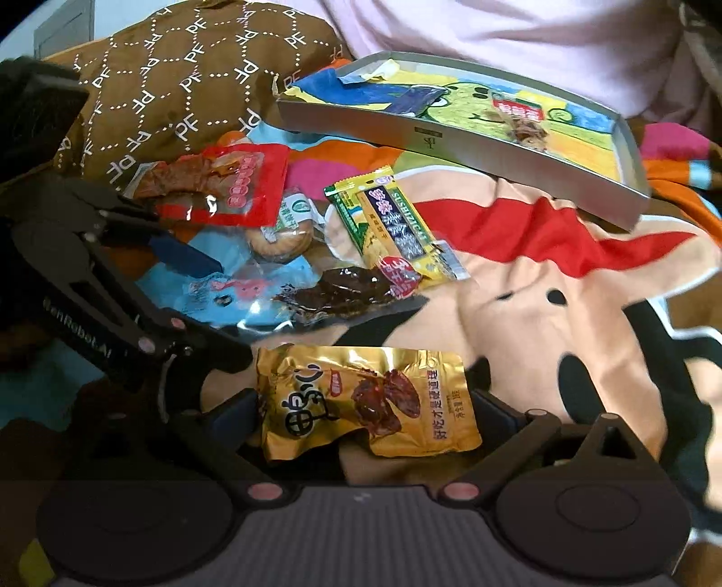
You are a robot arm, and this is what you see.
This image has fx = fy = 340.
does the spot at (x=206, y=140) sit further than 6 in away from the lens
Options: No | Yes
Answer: Yes
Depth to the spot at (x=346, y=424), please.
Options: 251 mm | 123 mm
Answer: 123 mm
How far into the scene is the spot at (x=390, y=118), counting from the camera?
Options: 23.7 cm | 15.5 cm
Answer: 23.7 cm
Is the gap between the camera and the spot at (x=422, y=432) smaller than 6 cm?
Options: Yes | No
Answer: No
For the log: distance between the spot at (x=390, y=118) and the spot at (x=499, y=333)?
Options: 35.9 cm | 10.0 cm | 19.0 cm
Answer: 19.0 cm
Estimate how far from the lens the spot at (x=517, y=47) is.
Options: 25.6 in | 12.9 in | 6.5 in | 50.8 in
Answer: 12.9 in
